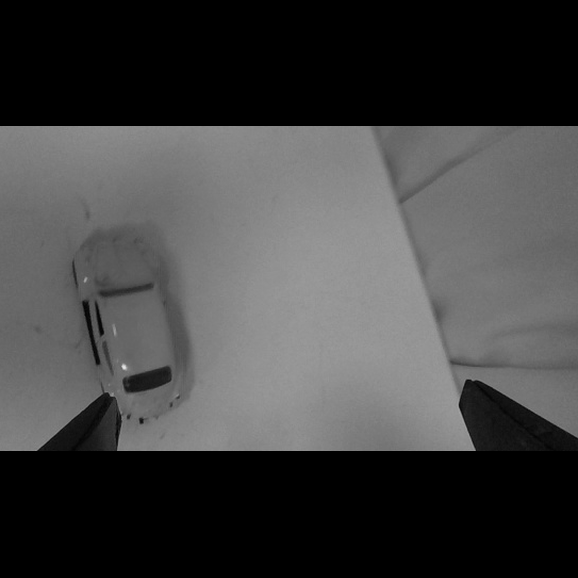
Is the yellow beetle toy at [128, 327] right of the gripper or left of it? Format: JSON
{"answer": "left"}
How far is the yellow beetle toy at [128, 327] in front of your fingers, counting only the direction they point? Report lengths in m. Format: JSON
{"answer_m": 0.104}
